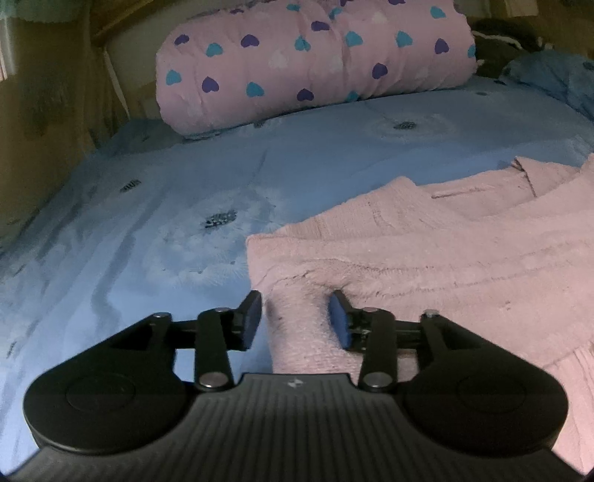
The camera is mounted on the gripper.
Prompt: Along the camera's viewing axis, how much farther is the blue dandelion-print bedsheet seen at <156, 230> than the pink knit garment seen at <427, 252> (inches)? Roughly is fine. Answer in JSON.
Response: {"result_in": 7}

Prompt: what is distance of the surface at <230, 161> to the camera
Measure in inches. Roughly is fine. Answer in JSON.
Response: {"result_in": 19}

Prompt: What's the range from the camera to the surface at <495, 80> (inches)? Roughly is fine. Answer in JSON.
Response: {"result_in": 25}

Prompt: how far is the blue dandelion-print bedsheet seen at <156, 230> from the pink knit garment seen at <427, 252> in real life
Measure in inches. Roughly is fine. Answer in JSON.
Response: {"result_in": 13}

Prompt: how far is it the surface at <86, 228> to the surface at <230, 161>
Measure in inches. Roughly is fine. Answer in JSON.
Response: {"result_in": 13}

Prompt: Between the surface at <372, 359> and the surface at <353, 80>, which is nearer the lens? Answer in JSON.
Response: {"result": "surface at <372, 359>"}

